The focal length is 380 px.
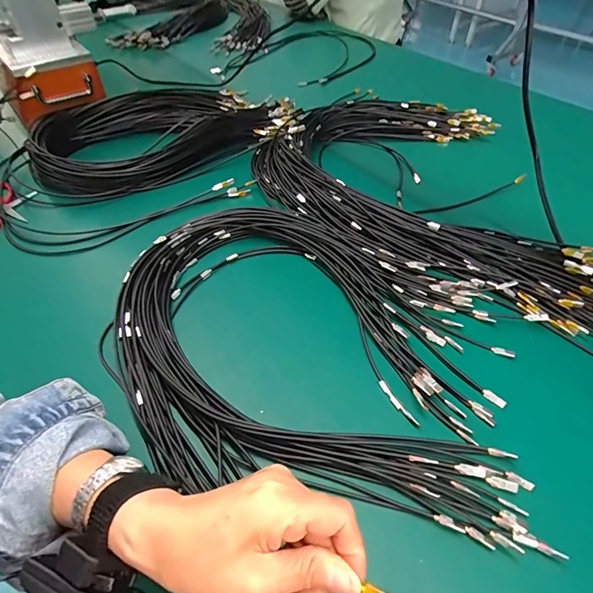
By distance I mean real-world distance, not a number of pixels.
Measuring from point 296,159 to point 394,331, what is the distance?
1.229 ft

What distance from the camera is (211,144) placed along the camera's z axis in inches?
28.21

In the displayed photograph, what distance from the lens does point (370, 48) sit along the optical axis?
115.5 centimetres

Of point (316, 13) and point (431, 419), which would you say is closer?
point (431, 419)

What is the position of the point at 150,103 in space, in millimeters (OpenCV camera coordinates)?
(-303, -399, 790)

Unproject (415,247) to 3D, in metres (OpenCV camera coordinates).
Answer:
(0.169, -0.070, 0.545)

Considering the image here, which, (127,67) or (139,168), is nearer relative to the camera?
(139,168)

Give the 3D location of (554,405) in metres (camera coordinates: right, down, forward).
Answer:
(0.267, 0.113, 0.396)

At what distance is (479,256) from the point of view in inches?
20.77

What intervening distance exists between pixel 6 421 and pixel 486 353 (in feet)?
1.508

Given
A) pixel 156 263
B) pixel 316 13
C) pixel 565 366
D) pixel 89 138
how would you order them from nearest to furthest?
1. pixel 565 366
2. pixel 156 263
3. pixel 89 138
4. pixel 316 13

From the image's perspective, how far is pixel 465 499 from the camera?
33.1 centimetres

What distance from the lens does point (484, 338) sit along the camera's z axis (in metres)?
0.449

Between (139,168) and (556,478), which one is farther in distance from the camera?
(139,168)

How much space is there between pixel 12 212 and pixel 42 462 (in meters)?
0.535

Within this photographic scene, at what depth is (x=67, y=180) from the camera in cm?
64.2

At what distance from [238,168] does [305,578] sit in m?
0.637

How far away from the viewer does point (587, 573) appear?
11.84 inches

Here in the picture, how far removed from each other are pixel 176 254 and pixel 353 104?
0.524m

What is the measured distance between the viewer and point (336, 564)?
7.52 inches

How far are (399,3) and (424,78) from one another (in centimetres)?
40.3

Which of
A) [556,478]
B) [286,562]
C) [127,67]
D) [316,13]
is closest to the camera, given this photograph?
[286,562]

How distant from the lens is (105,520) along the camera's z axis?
222 millimetres
